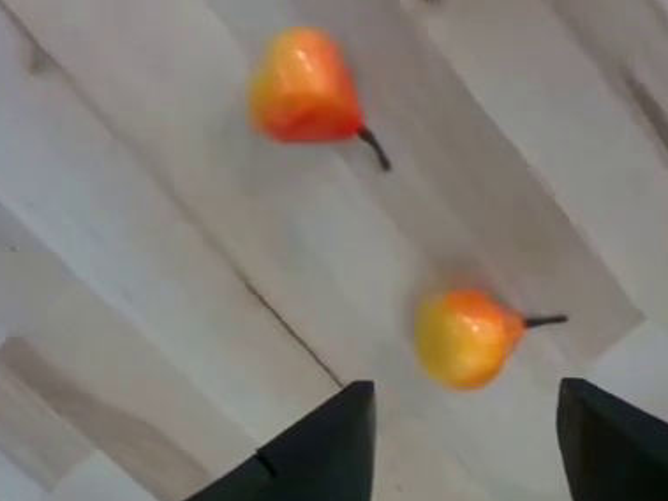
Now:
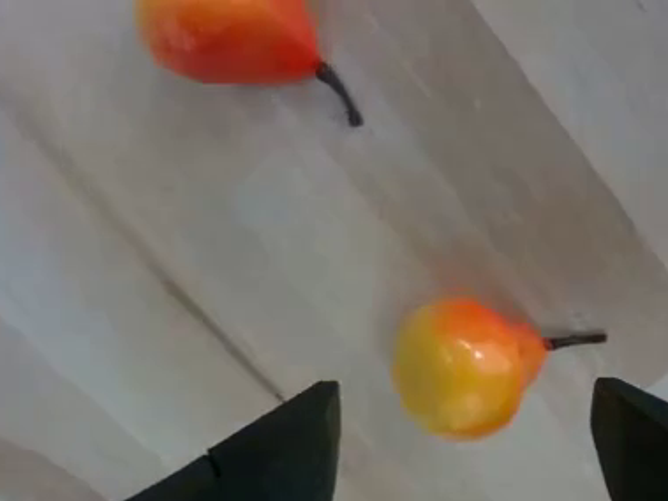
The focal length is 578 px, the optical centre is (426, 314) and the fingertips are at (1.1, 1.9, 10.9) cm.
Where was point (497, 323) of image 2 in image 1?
[489, 307]
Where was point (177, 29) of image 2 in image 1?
[280, 112]
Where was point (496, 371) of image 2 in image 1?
[488, 341]
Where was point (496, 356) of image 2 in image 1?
[488, 330]
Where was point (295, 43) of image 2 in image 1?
[349, 117]
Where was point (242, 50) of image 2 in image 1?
[317, 124]
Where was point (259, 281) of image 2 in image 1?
[315, 282]
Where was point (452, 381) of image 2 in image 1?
[456, 347]
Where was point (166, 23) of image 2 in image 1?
[273, 109]
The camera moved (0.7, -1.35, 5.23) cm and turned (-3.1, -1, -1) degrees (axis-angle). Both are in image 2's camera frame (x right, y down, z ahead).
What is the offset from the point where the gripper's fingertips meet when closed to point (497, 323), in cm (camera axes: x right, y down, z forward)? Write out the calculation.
Match in image 1: (489, 307)
Lens distortion: small
Corrected for the turn = (489, 307) rotated by (3.1, 1, 1) degrees = (500, 277)
Disparity in y = 277 - 323 = -46 px
Pixels from centre = 277 - 314 = -37 px
Depth = (focal length · move down - pixels from centre · move ahead) / disparity = (578 · (-1.35) - (-37) · 5.23) / (-46) = (-780.3 - (-193.51)) / (-46) = -586.79 / (-46) = 12.8 cm
Right of the camera = (x - centre x) · depth / focal length = (497 - 426) · 12.8 / 578 = 1.6 cm
Down from the camera = (y - centre y) · depth / focal length = (323 - 314) · 12.8 / 578 = 0.2 cm
Offset = (right, down, depth) - fingertips = (1.6, 0.2, 12.8) - (1.1, 1.9, 10.9) = (0.5, -1.7, 1.9) cm
Would the fingertips close on that exact spot? no
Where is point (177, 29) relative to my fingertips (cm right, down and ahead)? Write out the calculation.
Match in image 1: (280, 112)
Lens distortion: small
Corrected for the turn = (280, 112) rotated by (3.1, 1, 1) degrees = (292, 75)
Disparity in x = 292 - 177 = 115 px
Pixels from centre = 292 - 426 = -134 px
Depth = (focal length · move right - pixels from centre · move ahead) / disparity = (578 · 0.7 - (-134) · 5.23) / 115 = (404.6 - (-700.82)) / 115 = 1105.42 / 115 = 9.6 cm
Right of the camera = (x - centre x) · depth / focal length = (177 - 426) · 9.6 / 578 = -4.1 cm
Down from the camera = (y - centre y) · depth / focal length = (29 - 314) · 9.6 / 578 = -4.7 cm
Offset = (right, down, depth) - fingertips = (-4.1, -4.7, 9.6) - (1.1, 1.9, 10.9) = (-5.2, -6.6, -1.3) cm
Would the fingertips close on that exact spot? no
